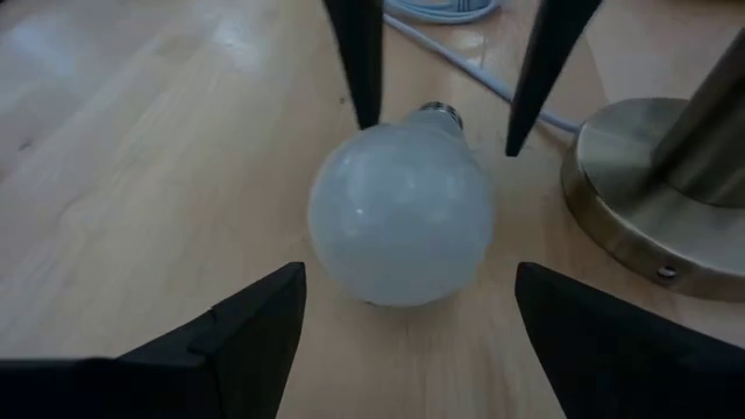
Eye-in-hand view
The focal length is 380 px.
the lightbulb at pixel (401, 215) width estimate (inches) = 2.2
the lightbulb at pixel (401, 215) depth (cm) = 9.9
